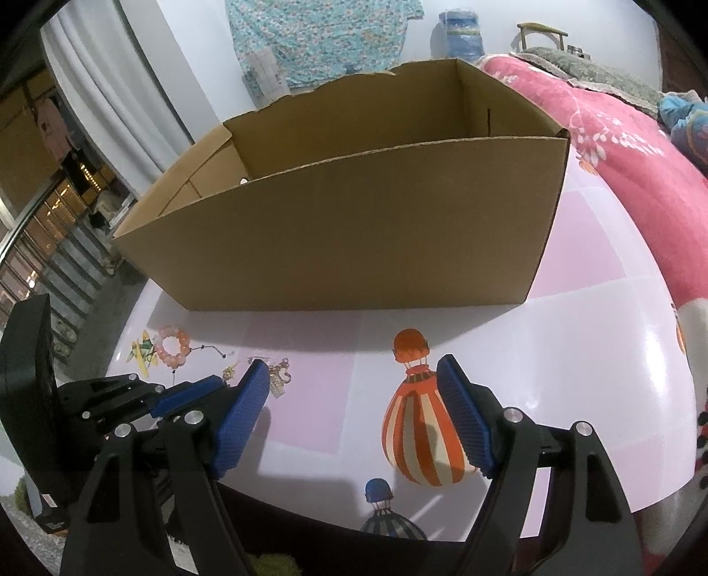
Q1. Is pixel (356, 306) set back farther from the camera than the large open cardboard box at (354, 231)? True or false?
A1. True.

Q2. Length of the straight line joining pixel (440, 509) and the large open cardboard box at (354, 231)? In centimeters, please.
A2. 14.5 cm.

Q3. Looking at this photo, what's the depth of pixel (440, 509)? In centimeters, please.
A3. 10.0 cm.

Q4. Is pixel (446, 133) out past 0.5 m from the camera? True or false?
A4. False.

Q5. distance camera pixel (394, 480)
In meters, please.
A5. 0.117 m.

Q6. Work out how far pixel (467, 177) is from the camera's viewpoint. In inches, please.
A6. 3.4 in.

